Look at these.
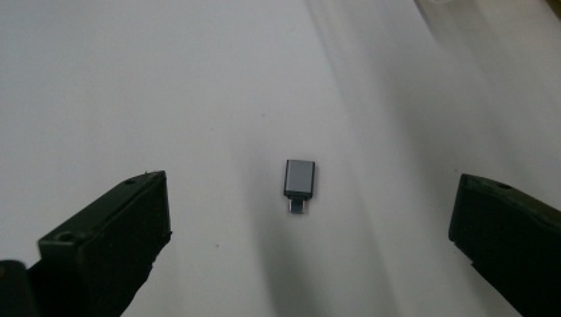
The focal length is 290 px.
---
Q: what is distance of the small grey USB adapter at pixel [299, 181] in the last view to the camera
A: 144 mm
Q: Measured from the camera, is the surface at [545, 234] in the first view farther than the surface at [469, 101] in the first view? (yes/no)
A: No
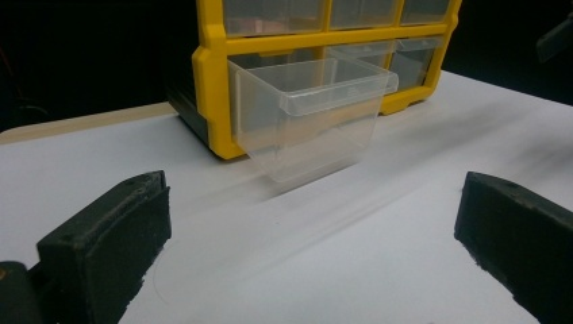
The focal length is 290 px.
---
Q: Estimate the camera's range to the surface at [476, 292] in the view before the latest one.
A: 131 mm
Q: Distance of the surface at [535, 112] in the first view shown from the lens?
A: 151 mm
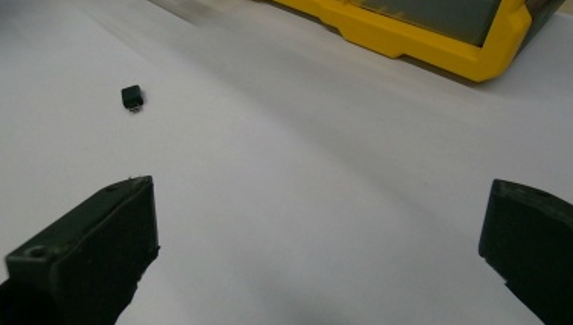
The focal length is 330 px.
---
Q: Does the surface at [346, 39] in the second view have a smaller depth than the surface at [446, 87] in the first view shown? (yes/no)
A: No
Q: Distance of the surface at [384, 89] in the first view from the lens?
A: 160 mm
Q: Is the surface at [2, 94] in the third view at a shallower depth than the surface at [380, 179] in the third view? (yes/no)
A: No
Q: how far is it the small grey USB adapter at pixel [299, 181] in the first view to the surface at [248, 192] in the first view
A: 28 mm
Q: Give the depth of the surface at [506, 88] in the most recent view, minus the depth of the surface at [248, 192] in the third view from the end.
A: 87 mm
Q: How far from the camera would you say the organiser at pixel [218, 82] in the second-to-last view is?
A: 253 mm
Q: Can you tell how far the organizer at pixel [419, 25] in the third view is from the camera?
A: 250 mm
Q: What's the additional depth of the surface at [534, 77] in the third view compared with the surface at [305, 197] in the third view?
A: 51 mm
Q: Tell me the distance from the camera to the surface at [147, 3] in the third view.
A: 372 mm
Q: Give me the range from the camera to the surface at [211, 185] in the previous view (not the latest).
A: 279 mm
